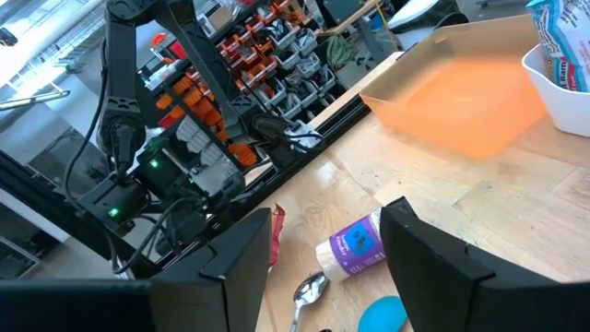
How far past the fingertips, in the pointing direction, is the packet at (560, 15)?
175 mm in the pointing direction.
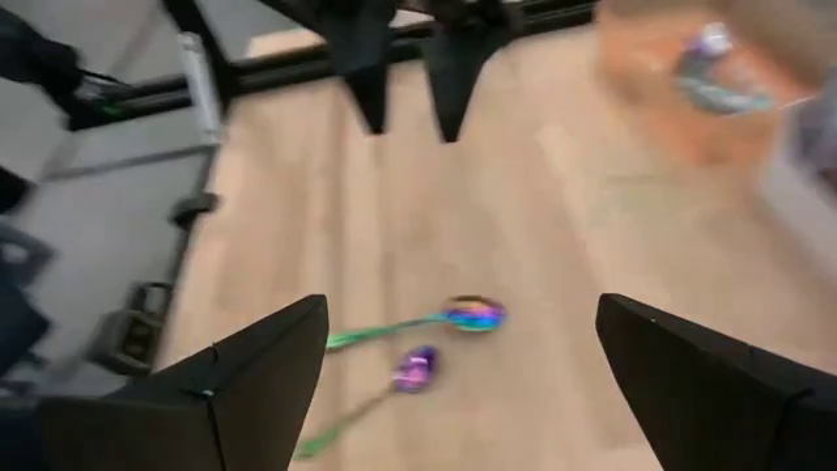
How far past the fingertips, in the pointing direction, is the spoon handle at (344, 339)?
229 mm in the pointing direction.
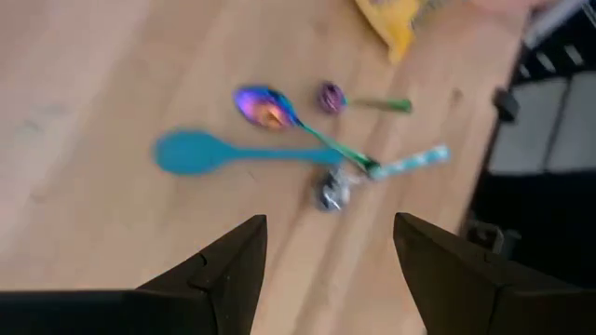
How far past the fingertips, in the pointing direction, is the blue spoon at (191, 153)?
135 mm in the pointing direction.
